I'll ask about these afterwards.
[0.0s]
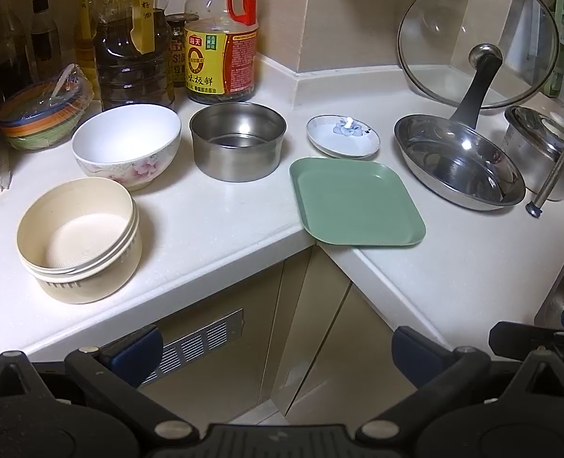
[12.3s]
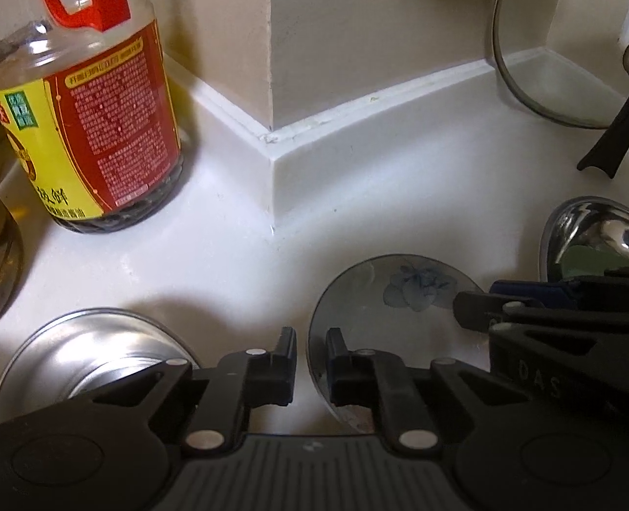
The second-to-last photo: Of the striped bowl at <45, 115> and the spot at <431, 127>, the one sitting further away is the spot at <431, 127>.
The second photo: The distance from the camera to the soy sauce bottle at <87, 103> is 5.6 inches.
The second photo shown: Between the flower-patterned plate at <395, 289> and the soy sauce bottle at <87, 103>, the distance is 7.1 inches.
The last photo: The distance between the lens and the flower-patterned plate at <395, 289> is 7.1 inches.
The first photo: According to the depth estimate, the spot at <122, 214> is 12.5 inches from the camera.
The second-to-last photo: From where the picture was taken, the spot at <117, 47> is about 14.3 inches away.
